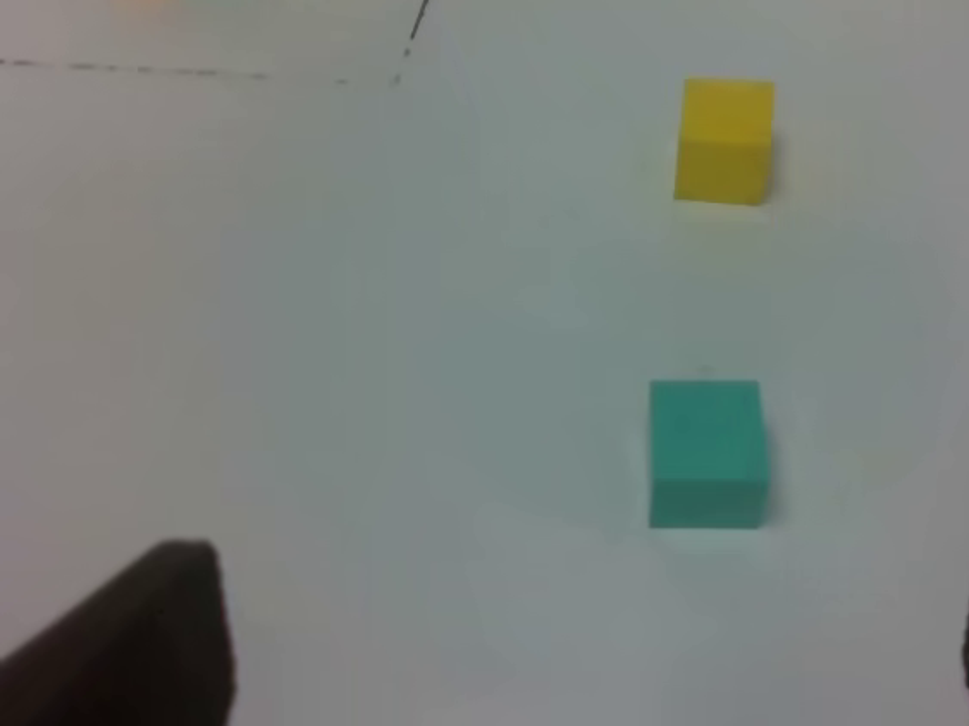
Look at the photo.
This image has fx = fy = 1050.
Which is it in the photo: is the yellow cube at (725, 157) up or down from the teal block at (709, 449)?
Answer:
up
With the gripper not moving, is it right or left that the yellow cube at (725, 157) must go in the image to align with it?
Answer:
left
Does shifting the gripper leftward increase its distance from the teal block at (709, 449)?
Answer:
yes
